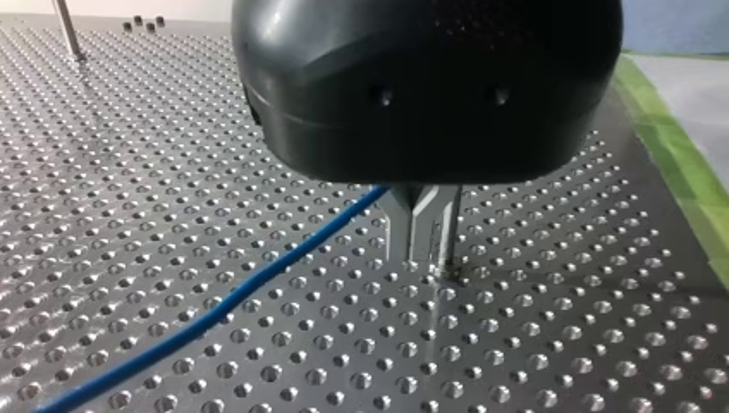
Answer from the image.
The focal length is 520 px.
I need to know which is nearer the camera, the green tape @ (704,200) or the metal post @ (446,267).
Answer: Between the green tape @ (704,200) and the metal post @ (446,267), the lens is nearest to the metal post.
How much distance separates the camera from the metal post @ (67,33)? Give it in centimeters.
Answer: In this image, the depth of the metal post @ (67,33) is roughly 53.8 centimetres.
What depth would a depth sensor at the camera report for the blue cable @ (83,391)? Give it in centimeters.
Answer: The scene depth at the blue cable @ (83,391) is 22.3 centimetres.
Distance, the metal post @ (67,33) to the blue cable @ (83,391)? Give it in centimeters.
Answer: From the metal post @ (67,33) to the blue cable @ (83,391) it is 45.3 centimetres.
